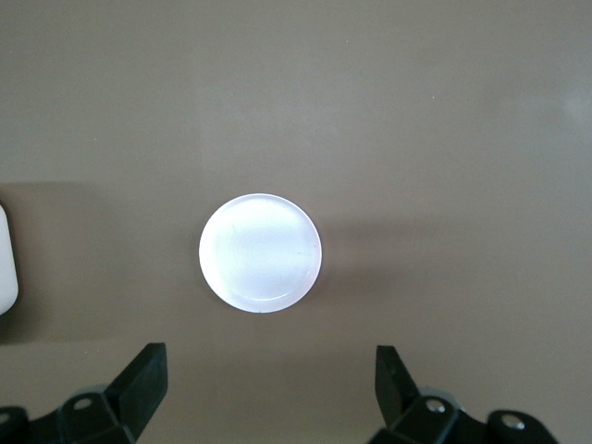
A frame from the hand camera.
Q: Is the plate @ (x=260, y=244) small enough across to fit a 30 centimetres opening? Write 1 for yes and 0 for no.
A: 1
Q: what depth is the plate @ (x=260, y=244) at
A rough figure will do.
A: 55 centimetres or so.
